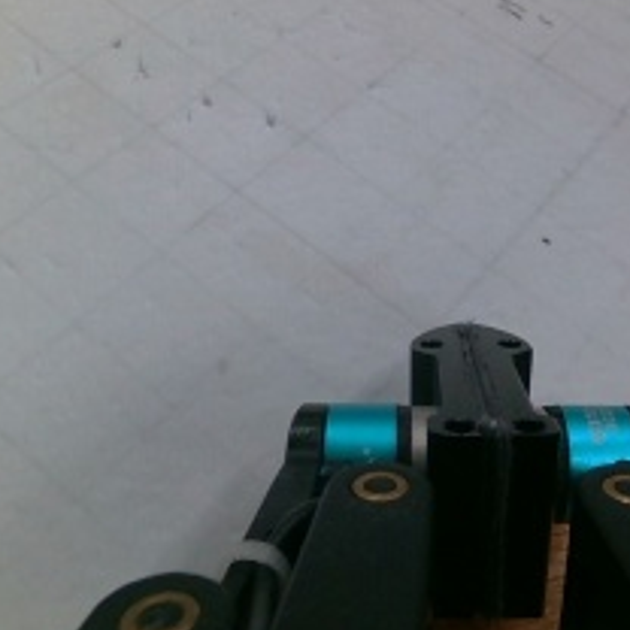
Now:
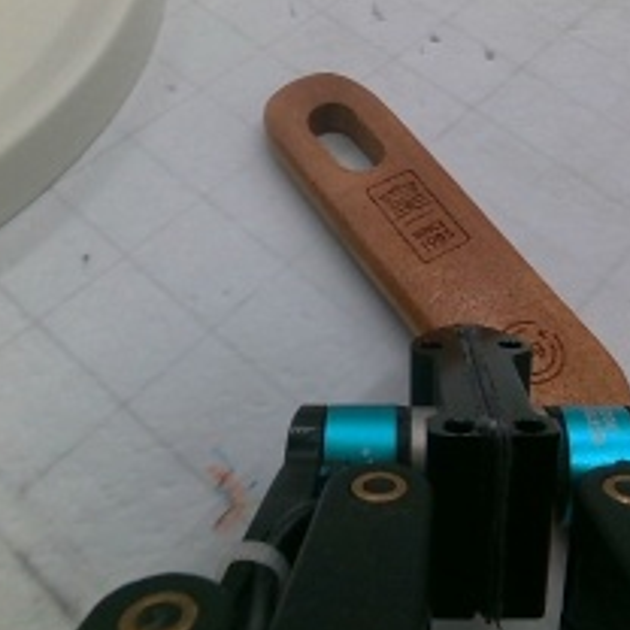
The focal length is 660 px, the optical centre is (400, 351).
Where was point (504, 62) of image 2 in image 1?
[285, 130]
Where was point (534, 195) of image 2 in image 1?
[295, 301]
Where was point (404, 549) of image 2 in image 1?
on the gripper
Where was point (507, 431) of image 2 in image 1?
on the gripper
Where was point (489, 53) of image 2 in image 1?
[269, 119]
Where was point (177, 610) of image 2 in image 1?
on the gripper
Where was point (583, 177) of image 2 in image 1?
[357, 275]
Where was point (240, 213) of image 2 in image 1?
out of view
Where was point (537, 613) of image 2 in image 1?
on the gripper
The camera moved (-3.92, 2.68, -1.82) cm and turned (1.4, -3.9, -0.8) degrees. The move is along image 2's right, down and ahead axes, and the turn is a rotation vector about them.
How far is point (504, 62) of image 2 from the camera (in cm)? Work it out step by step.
In image 1: (285, 130)
Lens distortion: small
With the camera's turn undone = (285, 130) rotated by (-1.4, 3.9, 0.8) degrees = (334, 149)
Disparity in x = 334 - 504 = -170 px
Pixels from centre = 334 - 400 = -66 px
Depth = (focal length * move right - pixels from centre * move ahead) / disparity = (660 * (-3.92) - (-66) * (-1.82)) / (-170) = (-2587.2 - 120.12) / (-170) = -2707.32 / (-170) = 15.9 cm
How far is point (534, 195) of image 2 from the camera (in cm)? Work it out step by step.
In image 1: (295, 301)
Lens distortion: small
With the camera's turn undone = (295, 301) rotated by (-1.4, 3.9, 0.8) degrees = (341, 316)
Disparity in x = 341 - 534 = -193 px
Pixels from centre = 341 - 400 = -59 px
Depth = (focal length * move right - pixels from centre * move ahead) / disparity = (660 * (-3.92) - (-59) * (-1.82)) / (-193) = (-2587.2 - 107.38) / (-193) = -2694.58 / (-193) = 14.0 cm
